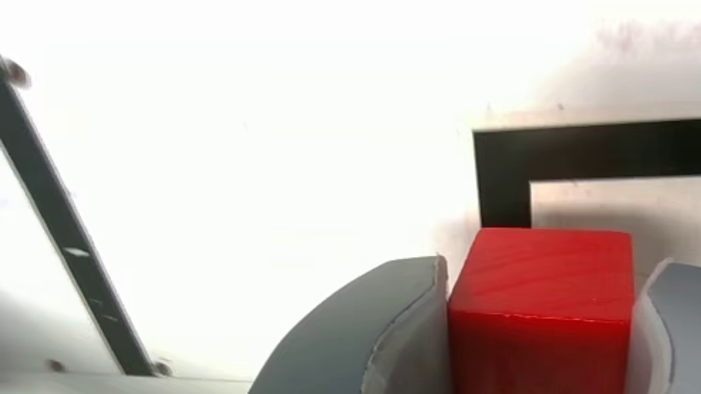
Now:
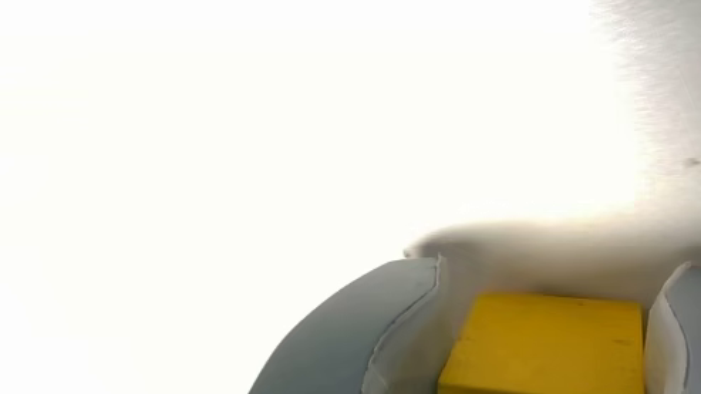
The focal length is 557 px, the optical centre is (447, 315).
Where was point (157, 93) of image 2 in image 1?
out of view
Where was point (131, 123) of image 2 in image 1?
out of view
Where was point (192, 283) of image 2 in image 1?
out of view
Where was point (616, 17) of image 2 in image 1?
out of view
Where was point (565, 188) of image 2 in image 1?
out of view
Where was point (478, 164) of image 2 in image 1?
out of view
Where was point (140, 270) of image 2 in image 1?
out of view
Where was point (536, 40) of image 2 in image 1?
out of view
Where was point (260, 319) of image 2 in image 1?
out of view
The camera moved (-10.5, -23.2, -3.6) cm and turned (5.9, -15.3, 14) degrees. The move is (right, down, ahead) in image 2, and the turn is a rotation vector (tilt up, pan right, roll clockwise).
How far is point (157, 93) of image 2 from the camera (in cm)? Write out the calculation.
Same point in image 1: out of view, so can't triangulate
Depth by eye ≈ 14.6 cm
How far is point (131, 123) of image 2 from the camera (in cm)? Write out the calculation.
Same point in image 1: out of view, so can't triangulate
Depth by eye ≈ 15.3 cm
